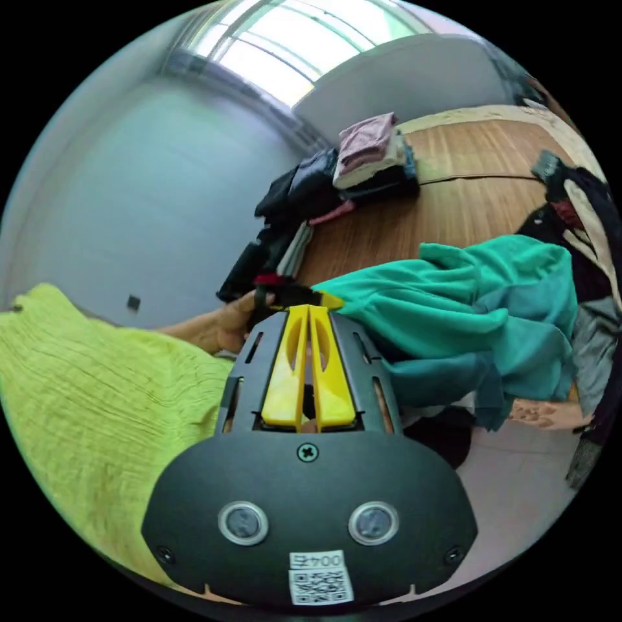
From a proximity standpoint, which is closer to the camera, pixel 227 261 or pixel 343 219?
pixel 343 219

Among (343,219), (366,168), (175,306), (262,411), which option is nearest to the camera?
(262,411)

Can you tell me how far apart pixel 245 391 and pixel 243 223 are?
171.0 centimetres

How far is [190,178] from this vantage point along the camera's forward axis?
3.366 ft

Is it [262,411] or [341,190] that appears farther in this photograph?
[341,190]

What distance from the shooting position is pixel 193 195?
108.9 cm

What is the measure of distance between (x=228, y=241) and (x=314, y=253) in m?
0.963

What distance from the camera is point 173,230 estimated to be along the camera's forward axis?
41.55 inches

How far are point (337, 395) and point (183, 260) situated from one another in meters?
1.562

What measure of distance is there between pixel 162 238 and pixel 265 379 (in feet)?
5.223

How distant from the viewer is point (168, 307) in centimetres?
112.1

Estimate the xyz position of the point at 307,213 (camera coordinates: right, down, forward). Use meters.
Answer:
(-0.032, -0.496, 0.802)

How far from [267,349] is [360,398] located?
0.157 feet

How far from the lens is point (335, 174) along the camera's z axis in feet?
1.881

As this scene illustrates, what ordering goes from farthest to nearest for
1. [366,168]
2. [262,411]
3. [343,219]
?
[343,219], [366,168], [262,411]

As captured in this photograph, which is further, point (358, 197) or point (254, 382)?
point (358, 197)

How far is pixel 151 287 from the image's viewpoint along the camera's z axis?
3.348 feet

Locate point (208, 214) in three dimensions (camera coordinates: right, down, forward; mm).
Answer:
(-869, -831, 1215)

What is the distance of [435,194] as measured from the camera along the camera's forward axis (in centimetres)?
45.1

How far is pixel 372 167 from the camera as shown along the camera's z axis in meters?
0.458

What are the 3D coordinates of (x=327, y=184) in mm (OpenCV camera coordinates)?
(56, -536, 628)

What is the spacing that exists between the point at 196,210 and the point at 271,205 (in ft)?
2.721

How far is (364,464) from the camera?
0.040 m
